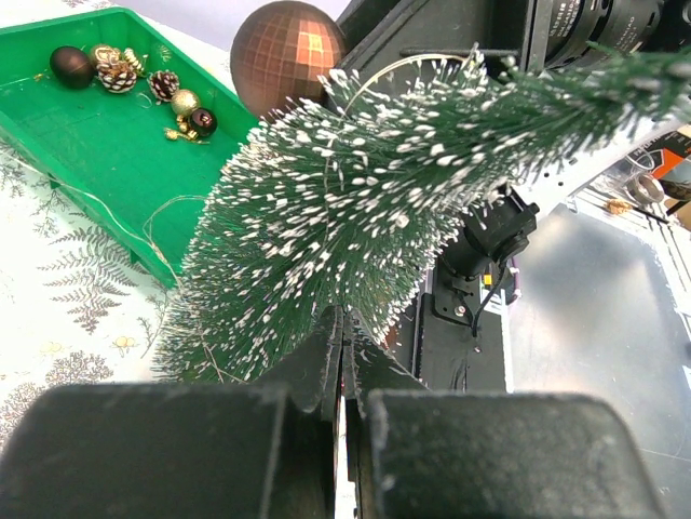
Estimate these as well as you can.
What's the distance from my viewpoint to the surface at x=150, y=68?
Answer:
59.3 centimeters.
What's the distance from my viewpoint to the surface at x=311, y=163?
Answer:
14.1 centimeters.
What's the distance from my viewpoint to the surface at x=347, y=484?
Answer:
6.3 centimeters.
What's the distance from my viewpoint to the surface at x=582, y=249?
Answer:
74.9 centimeters.
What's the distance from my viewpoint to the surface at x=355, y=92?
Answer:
14.7 centimeters.
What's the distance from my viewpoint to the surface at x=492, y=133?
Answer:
11.7 centimeters.
